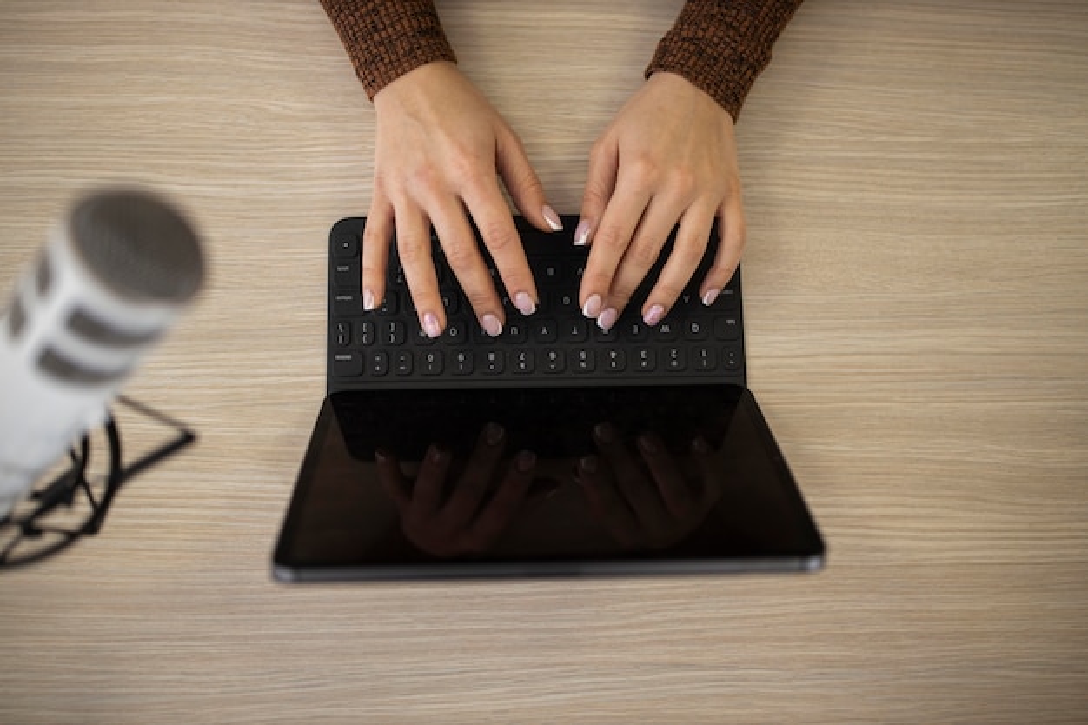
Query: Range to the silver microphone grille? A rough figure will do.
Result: 305 millimeters
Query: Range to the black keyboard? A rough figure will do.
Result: 562 millimeters
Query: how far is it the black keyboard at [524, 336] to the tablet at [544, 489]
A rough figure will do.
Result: 113 millimeters
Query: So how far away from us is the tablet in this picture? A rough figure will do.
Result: 484 millimeters
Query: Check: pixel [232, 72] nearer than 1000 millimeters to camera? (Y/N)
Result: Y
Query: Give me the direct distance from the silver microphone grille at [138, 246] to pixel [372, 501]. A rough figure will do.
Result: 208 millimeters
